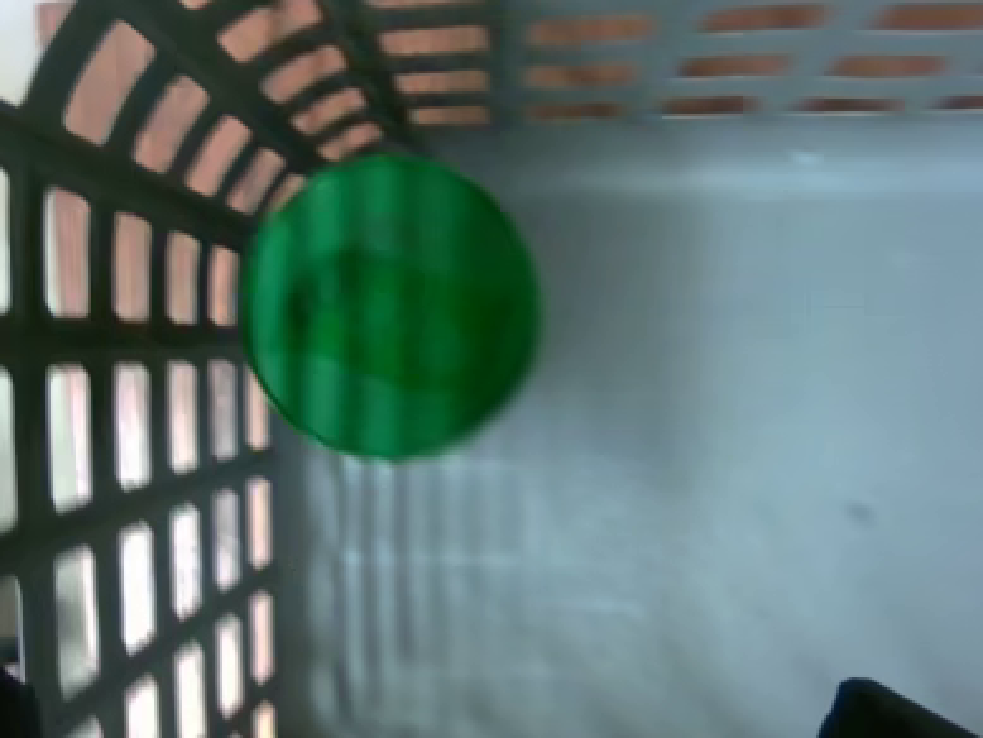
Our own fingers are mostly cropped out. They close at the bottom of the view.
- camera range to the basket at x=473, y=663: 0.272m
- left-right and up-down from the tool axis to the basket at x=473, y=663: right: 0.017m, then down: 0.118m
